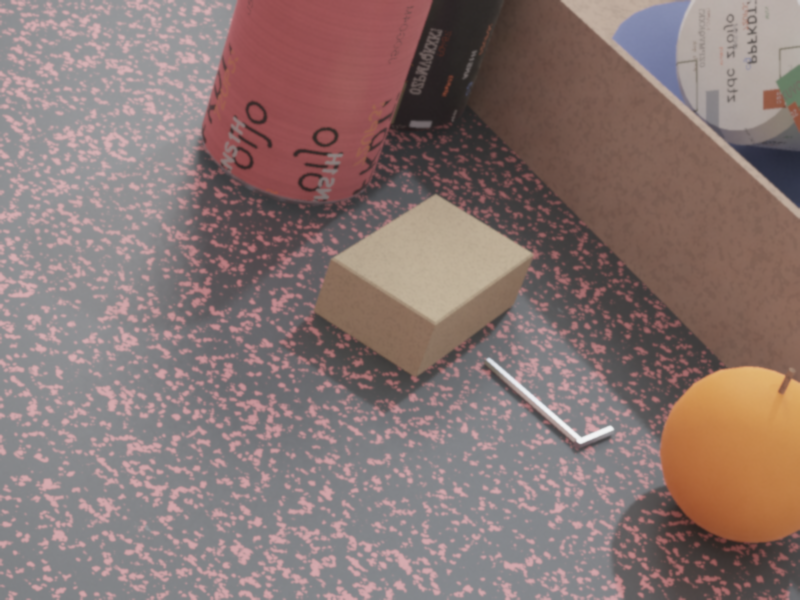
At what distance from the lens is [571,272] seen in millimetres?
893

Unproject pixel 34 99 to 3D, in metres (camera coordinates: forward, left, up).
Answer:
(0.879, 0.150, 0.082)

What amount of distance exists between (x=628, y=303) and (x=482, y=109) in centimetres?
13.7

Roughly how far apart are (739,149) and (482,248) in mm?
222

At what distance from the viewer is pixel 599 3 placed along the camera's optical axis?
110.5 centimetres

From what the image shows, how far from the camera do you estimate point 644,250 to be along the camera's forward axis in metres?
0.900

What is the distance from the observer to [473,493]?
2.481 ft

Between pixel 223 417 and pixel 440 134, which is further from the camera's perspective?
pixel 440 134

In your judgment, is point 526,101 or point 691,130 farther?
point 526,101

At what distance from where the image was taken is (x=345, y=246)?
859 mm

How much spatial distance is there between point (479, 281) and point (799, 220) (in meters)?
0.127

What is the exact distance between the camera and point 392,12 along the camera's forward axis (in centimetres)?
82.4

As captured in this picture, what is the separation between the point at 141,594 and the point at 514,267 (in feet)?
0.763

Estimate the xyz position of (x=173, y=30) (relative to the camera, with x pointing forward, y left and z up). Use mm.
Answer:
(959, 101, 120)

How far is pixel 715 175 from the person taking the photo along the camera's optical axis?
0.862 meters

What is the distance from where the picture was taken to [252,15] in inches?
32.98

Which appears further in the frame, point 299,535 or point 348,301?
point 348,301

